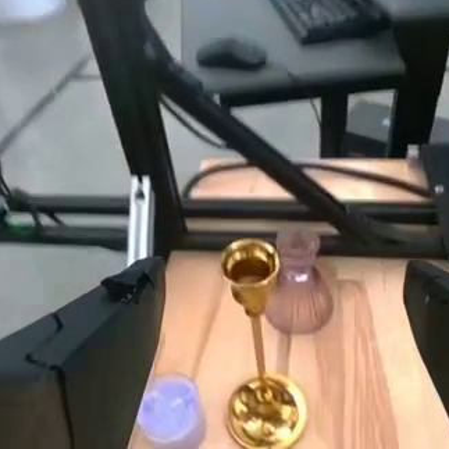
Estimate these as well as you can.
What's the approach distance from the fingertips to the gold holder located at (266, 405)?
approximately 19.3 centimeters
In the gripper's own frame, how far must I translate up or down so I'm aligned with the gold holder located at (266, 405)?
down by 23.3 centimeters
